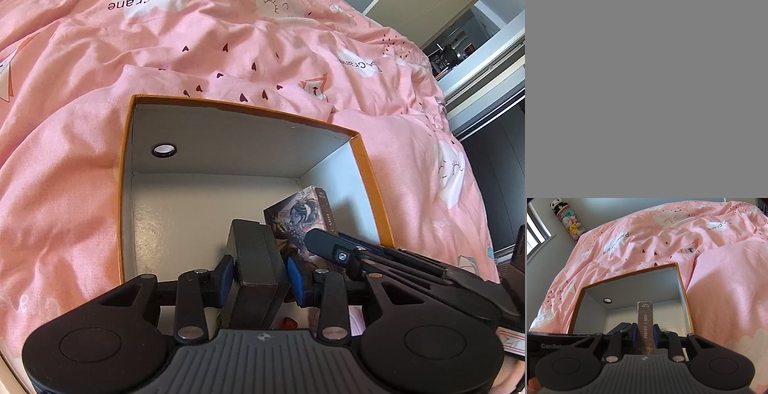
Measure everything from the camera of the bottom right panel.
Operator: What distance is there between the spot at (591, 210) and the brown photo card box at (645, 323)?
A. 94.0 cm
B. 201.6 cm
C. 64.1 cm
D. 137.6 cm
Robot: B
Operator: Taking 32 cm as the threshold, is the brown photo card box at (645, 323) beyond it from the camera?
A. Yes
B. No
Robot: B
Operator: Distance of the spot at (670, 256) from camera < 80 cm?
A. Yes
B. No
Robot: A
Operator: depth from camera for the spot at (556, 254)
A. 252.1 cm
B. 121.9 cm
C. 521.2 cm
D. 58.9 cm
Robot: B
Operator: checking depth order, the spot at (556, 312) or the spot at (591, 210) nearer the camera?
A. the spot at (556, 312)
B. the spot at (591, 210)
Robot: A
